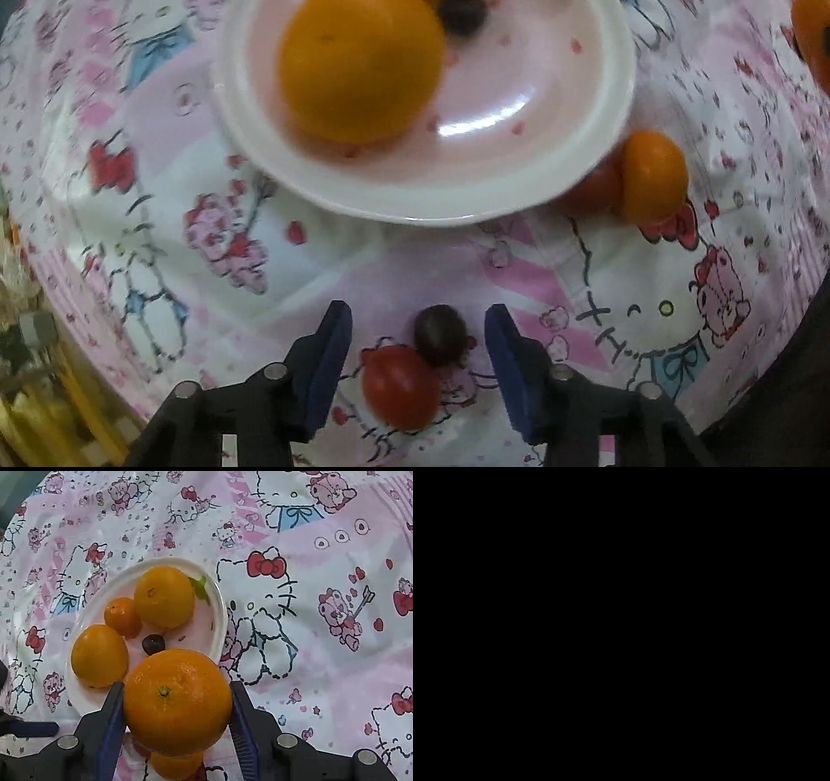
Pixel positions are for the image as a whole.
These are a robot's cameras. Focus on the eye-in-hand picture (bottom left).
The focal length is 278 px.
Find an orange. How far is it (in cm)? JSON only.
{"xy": [177, 701], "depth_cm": 9.4}
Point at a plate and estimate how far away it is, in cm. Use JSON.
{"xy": [220, 608], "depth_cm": 24.8}
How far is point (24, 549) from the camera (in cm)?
49.4
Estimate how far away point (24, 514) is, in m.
0.495
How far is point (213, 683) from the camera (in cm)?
9.9
